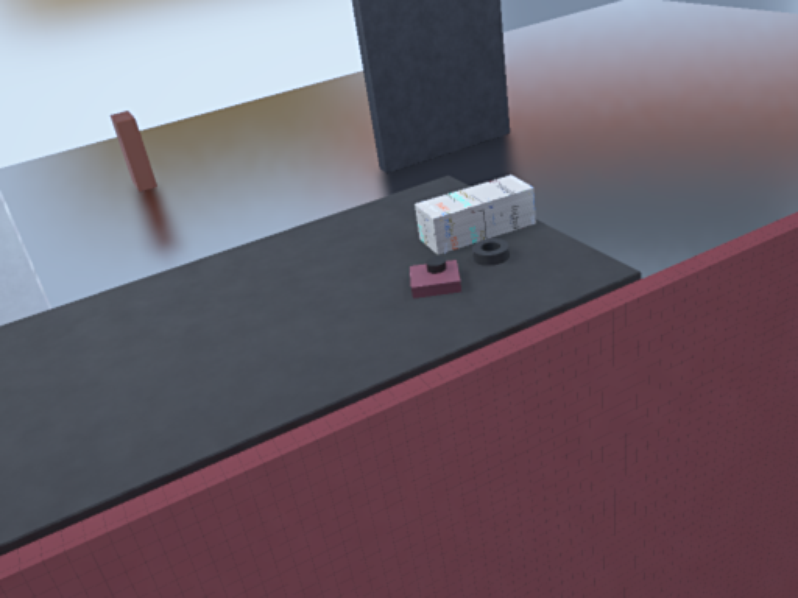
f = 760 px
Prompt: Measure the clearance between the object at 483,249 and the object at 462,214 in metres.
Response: 0.032

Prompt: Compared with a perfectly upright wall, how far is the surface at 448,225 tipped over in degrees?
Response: 0

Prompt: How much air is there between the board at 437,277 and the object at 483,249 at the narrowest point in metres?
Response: 0.036

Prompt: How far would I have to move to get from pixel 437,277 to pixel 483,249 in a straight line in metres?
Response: 0.125

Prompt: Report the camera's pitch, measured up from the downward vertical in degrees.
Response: 60

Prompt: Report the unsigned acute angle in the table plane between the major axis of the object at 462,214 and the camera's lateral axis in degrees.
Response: 22

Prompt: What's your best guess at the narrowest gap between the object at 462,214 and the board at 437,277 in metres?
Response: 0.063

